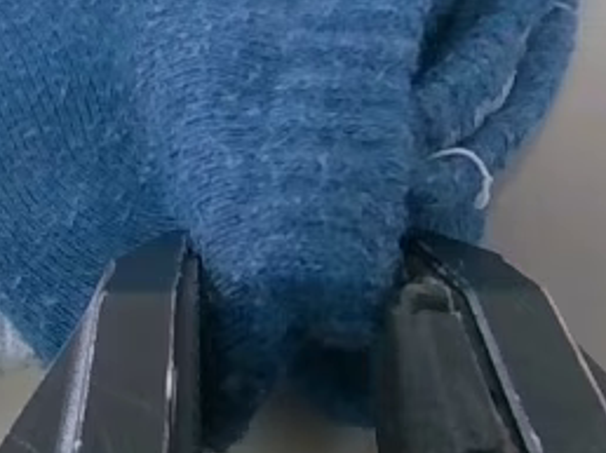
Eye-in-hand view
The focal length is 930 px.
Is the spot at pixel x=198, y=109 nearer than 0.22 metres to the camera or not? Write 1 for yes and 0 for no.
1

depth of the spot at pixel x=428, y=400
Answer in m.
0.070 metres

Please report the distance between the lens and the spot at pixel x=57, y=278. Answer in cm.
9.8 centimetres

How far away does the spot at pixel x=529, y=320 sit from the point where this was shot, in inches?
2.9 inches

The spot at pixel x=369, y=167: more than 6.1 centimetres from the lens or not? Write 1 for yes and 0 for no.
1

